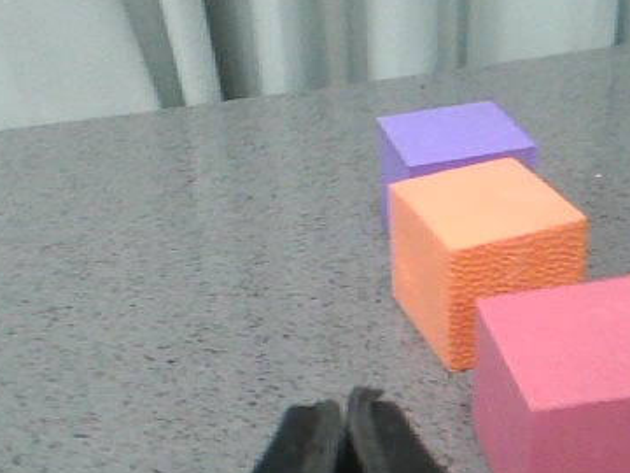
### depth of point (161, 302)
16.4 inches

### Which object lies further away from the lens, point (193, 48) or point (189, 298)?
point (193, 48)

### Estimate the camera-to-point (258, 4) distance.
24.8 inches

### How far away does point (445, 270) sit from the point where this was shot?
12.9 inches

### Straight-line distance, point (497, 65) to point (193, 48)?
9.0 inches

